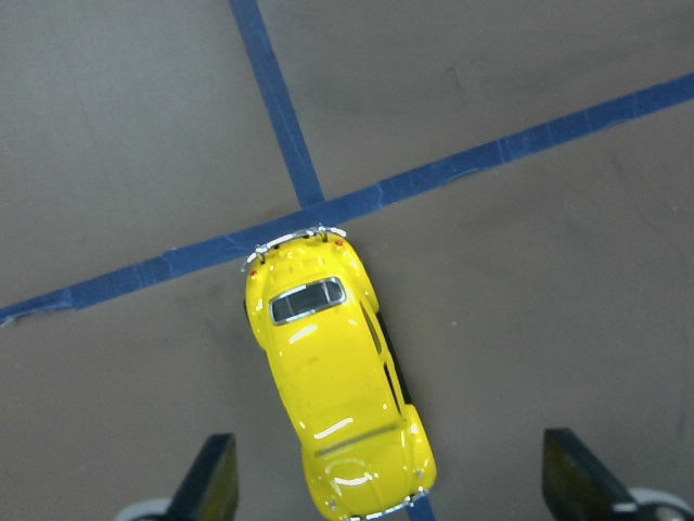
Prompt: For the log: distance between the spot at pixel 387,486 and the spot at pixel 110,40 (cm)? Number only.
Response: 19.8

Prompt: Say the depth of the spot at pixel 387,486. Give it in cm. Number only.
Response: 18.0

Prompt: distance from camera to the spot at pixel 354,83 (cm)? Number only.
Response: 19.6

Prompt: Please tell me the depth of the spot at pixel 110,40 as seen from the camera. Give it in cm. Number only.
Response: 19.3

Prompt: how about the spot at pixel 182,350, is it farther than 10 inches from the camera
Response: no

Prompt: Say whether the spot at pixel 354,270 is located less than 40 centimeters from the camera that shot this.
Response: yes

